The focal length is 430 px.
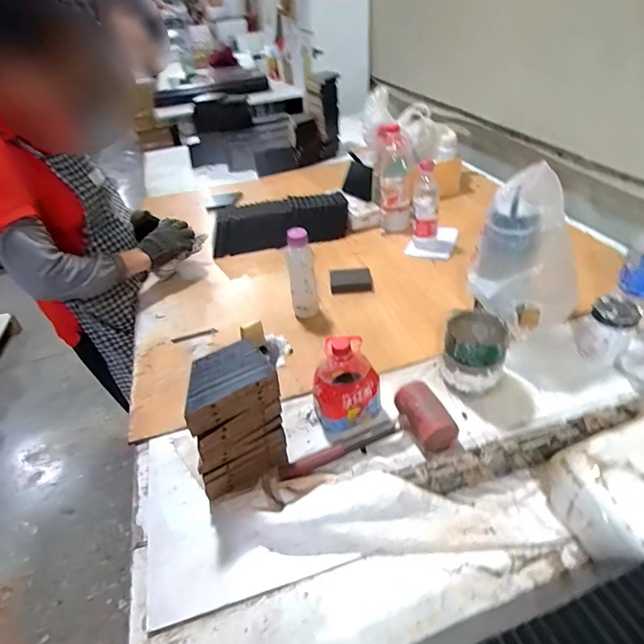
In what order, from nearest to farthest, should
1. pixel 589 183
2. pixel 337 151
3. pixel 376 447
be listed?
pixel 376 447 → pixel 589 183 → pixel 337 151

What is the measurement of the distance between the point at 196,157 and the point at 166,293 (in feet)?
3.331

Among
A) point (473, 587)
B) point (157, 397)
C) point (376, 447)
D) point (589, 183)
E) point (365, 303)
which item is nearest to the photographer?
point (473, 587)

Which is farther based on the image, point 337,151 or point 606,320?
point 337,151

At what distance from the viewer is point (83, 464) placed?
5.529ft

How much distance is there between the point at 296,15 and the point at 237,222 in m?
1.746

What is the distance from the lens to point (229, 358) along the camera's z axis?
617 mm

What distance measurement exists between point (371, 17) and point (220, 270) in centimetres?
166.1

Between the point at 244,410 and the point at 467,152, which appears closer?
the point at 244,410

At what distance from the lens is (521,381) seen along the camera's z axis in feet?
2.489

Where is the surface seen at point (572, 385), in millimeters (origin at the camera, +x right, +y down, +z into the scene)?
(436, 110, 754)

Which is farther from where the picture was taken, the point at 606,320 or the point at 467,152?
the point at 467,152

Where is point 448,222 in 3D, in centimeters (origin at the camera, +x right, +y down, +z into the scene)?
(38.5, -30.3, 131.7)

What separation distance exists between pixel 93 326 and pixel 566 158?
133.4cm

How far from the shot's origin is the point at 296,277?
0.890m

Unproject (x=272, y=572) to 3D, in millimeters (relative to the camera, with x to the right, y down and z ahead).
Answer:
(-64, 323, 559)

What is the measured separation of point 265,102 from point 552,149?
5.563 feet

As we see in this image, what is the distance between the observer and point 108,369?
42.88 inches

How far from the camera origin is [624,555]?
46.1 cm

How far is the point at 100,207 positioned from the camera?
3.288ft

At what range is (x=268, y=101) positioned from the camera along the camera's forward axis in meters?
2.440

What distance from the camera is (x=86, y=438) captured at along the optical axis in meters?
1.769

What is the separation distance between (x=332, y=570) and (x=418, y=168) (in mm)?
876
